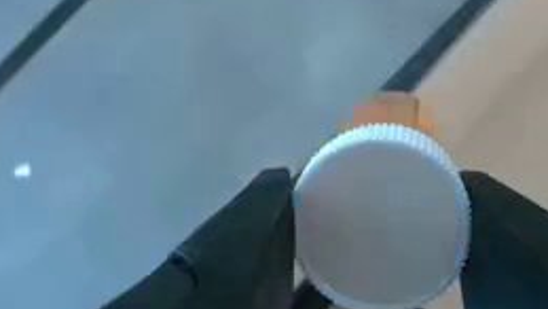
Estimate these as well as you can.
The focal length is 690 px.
Q1. camera-to-point (13, 15) minus camera-to-point (447, 28)? Report lengths in meters.
A1. 0.48

Q2. Checking: how far is point (176, 58) from my camera right now? Report lengths in meters.
A2. 1.63

Q3. Which object has the greater depth, point (37, 9) or point (233, 227)?
A3. point (37, 9)

Q4. Of point (415, 15) and point (462, 176), which has the smaller depth?
A4. point (462, 176)

